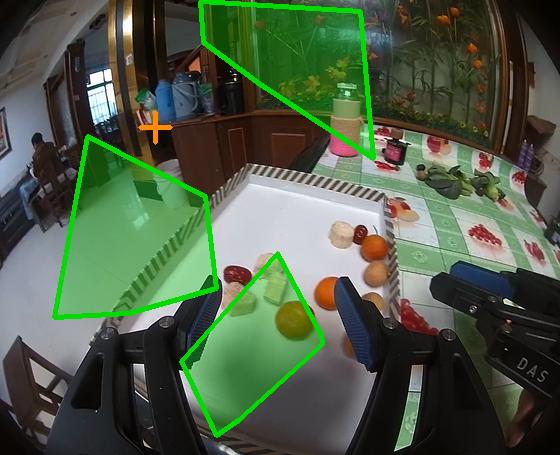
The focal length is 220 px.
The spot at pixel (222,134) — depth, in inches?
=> 51.5
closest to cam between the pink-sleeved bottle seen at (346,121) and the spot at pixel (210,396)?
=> spot at pixel (210,396)
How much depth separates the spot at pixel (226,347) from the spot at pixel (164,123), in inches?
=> 46.9
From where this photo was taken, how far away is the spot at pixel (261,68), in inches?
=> 45.6
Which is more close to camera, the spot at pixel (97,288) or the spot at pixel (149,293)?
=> spot at pixel (149,293)
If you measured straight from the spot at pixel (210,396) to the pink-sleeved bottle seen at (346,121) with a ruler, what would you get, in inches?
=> 21.5
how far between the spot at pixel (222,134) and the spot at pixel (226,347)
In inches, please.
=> 55.2
